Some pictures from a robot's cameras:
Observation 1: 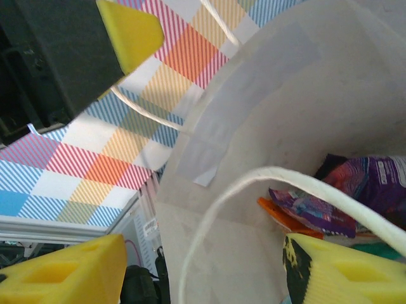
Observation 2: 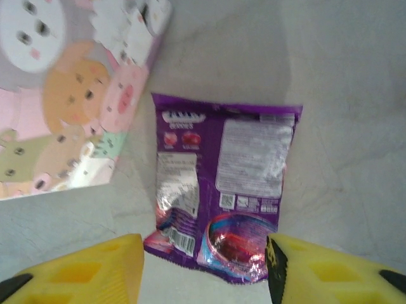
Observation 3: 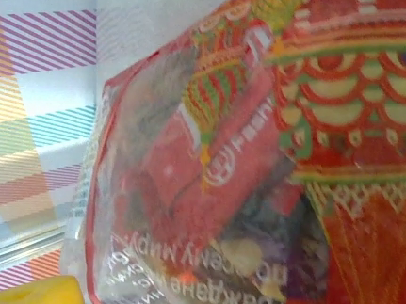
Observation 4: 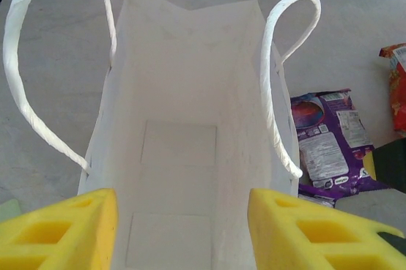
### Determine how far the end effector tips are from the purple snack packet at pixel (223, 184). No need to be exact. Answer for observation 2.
Around 12 centimeters

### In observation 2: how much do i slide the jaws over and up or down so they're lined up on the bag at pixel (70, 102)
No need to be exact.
Left: 10 centimeters, up: 3 centimeters

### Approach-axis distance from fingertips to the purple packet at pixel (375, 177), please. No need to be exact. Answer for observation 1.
Around 10 centimeters

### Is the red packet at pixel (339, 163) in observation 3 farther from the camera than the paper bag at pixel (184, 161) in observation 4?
No

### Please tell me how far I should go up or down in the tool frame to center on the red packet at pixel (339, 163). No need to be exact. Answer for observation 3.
Up: 4 centimeters

